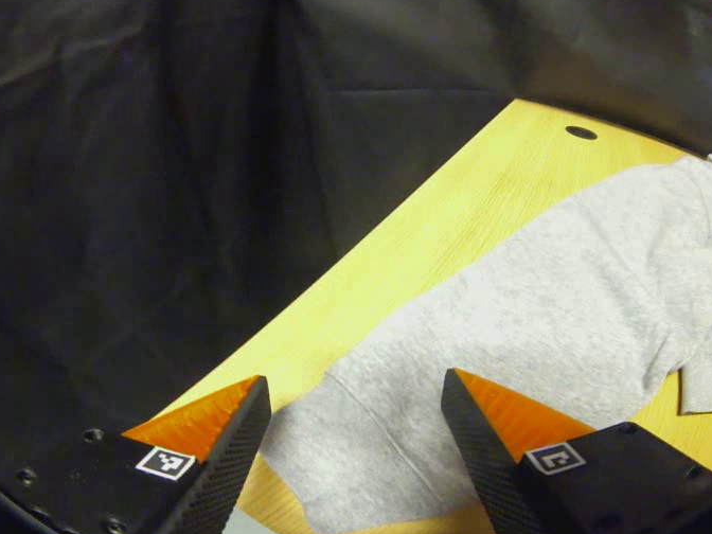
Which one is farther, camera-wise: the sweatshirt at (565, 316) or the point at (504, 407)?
sweatshirt at (565, 316)
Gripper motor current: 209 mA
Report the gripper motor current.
The gripper motor current is 209 mA.
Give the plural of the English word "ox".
The plural of "ox" is "oxen".
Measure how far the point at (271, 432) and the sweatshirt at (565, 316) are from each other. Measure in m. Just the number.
0.19
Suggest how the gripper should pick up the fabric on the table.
Pinch a fold or edge of the fabric gently and lift it slowly so it doesn't snag or slip.
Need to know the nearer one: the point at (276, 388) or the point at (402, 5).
point at (276, 388)
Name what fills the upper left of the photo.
It is a dark sheet of material, black and slightly creased.
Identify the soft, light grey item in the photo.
It looks like a piece of clothing or other fabric lying on the table.
